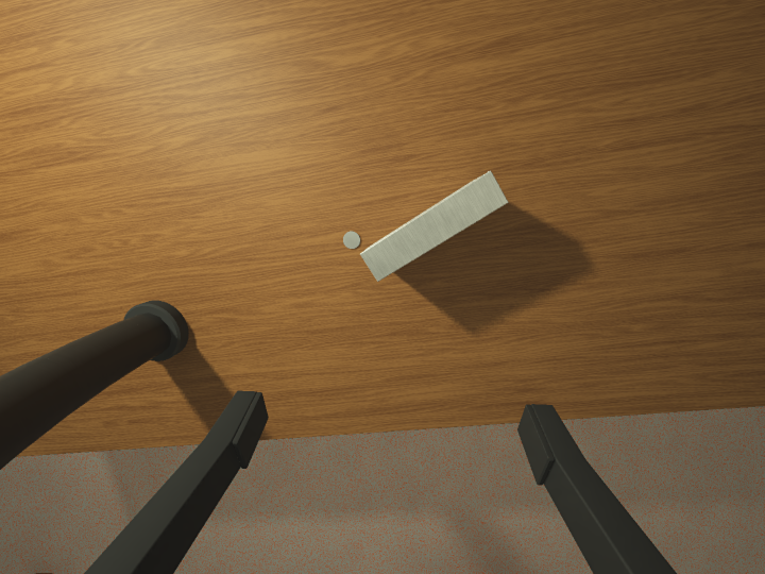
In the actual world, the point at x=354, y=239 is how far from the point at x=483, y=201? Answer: 7.1 in
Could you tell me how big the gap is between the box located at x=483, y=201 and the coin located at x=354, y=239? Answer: 0.6 in
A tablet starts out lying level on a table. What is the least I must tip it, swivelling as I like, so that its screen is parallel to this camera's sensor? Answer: 14 deg
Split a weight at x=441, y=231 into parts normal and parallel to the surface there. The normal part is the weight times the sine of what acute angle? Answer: 90 deg
